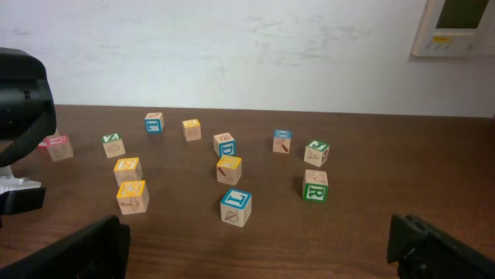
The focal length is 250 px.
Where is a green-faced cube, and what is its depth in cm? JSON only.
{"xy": [315, 183], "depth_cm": 33.9}
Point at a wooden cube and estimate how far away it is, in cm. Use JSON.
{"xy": [236, 201], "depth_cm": 30.7}
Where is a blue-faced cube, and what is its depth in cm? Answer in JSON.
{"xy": [153, 120], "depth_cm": 51.1}
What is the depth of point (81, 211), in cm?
33.1
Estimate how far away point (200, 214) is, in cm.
32.9
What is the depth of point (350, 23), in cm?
55.1
